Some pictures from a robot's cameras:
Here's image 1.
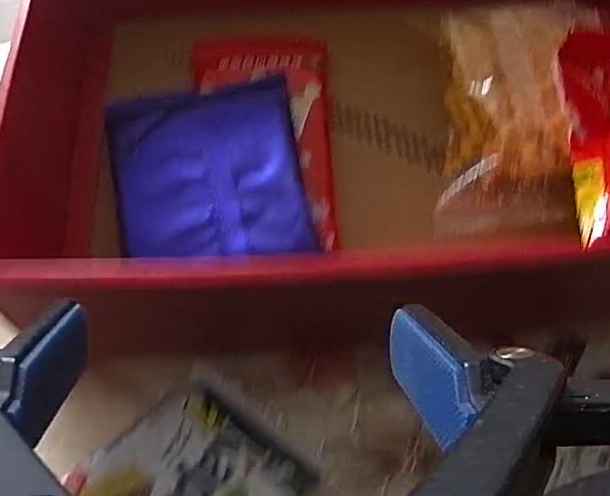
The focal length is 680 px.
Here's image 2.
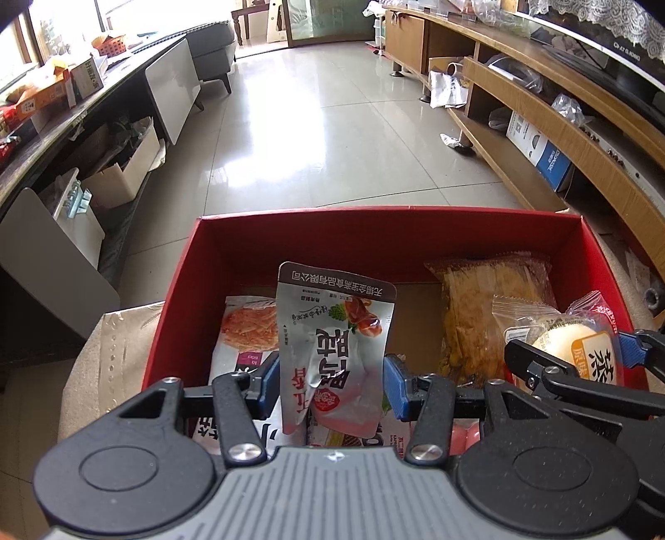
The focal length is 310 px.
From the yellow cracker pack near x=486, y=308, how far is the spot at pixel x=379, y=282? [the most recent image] 7.1 centimetres
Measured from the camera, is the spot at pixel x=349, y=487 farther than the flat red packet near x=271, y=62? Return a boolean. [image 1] false
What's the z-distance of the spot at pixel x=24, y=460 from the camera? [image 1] 7.2 centimetres
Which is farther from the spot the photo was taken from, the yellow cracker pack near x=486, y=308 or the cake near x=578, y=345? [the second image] the yellow cracker pack
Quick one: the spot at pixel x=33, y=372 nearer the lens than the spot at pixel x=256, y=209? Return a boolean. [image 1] true
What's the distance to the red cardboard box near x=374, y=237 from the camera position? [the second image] 19.3 centimetres
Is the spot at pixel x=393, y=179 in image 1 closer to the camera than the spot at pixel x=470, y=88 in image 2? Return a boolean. true
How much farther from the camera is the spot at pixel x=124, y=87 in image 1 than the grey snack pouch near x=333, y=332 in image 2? 13.7 centimetres
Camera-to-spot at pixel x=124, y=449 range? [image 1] 20.1 centimetres
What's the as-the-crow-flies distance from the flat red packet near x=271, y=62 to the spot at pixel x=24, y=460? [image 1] 23.7 centimetres
